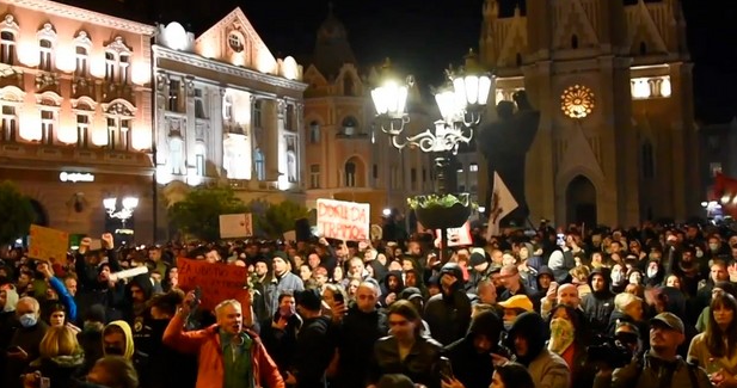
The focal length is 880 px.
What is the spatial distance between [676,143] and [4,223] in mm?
39334

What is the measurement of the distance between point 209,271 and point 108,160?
3661 cm

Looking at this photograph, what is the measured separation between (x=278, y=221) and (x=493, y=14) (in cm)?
2081

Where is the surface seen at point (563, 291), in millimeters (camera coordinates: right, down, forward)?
(1792, 901, 7983)

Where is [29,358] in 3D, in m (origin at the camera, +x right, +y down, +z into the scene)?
(-2.89, 1.41, 7.54)

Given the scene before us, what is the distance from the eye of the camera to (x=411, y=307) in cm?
648

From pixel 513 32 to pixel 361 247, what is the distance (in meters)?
41.2

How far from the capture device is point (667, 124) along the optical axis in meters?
55.0

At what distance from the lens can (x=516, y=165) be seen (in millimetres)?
24663

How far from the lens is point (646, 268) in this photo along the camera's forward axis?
14.2 m

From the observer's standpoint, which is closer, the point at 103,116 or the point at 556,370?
the point at 556,370

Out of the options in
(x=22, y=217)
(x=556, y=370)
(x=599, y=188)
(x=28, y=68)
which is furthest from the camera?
(x=599, y=188)

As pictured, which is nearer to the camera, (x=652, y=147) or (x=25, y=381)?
(x=25, y=381)

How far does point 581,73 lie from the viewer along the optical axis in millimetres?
50868

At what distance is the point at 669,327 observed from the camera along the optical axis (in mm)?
5074

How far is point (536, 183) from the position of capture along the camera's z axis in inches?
2033

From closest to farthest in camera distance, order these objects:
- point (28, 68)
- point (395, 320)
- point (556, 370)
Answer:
point (556, 370), point (395, 320), point (28, 68)

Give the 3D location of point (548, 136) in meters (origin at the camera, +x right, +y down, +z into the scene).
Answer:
(10.54, -3.35, 50.89)

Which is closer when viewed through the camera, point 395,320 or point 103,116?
point 395,320

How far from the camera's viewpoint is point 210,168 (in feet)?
165

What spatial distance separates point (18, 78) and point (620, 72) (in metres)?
32.1

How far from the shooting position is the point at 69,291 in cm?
1121

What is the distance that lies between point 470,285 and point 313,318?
517 centimetres
